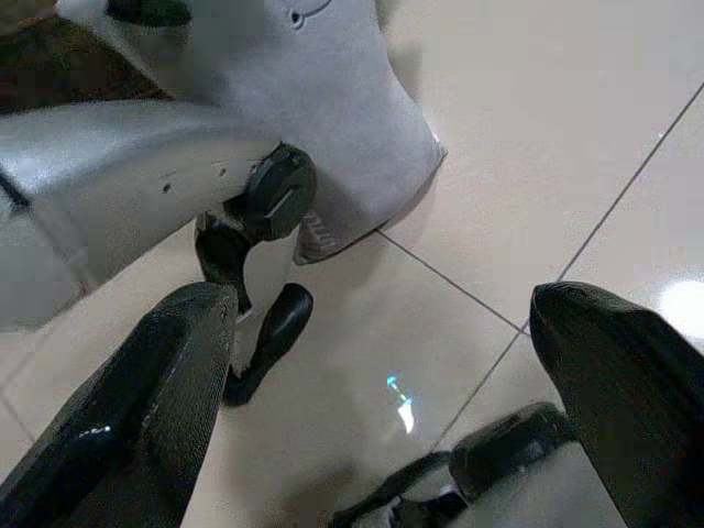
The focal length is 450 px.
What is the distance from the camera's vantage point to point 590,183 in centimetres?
60.8

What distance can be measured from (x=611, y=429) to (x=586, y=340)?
15 mm

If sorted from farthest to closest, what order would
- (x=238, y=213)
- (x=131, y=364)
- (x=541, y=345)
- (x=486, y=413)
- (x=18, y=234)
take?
1. (x=486, y=413)
2. (x=238, y=213)
3. (x=18, y=234)
4. (x=541, y=345)
5. (x=131, y=364)

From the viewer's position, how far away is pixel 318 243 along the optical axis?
63.8cm

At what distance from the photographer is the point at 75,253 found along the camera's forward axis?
22.3 cm

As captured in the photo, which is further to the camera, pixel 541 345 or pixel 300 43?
pixel 300 43

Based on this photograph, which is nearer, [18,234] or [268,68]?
[18,234]

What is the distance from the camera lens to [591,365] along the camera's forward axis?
80 mm

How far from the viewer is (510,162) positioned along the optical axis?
0.638m

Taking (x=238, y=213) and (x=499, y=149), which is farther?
(x=499, y=149)

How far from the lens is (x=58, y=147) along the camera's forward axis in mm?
209

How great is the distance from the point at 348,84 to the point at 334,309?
1.040 ft

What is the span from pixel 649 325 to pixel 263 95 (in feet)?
1.283

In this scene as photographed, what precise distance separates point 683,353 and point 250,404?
0.640 metres

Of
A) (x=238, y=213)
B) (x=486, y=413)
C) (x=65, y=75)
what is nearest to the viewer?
(x=238, y=213)

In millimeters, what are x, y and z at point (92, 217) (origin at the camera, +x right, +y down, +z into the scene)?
(-129, -21, 223)

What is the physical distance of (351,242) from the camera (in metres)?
0.654

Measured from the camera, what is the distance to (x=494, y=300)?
59.4 cm

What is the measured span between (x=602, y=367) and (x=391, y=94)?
0.481 meters

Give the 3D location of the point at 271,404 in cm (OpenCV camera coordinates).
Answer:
(-11.4, 20.5, 63.2)

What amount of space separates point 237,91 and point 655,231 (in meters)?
0.532

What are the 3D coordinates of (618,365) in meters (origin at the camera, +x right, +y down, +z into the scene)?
(0.043, 0.017, 0.072)

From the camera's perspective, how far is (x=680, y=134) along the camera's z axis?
1.964ft
